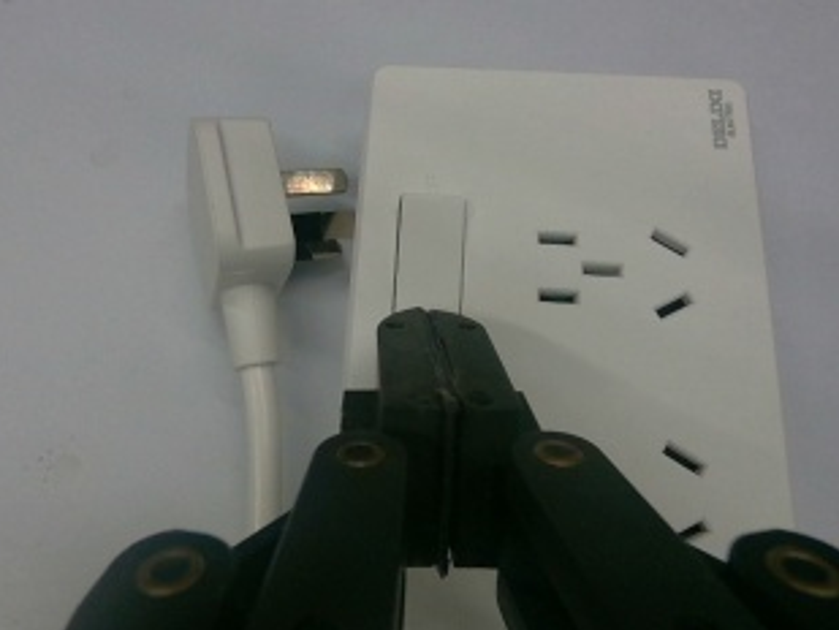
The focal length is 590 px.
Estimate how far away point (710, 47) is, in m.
0.160
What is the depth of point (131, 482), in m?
0.136
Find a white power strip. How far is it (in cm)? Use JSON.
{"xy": [560, 205], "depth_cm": 12.3}
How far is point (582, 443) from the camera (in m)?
0.072
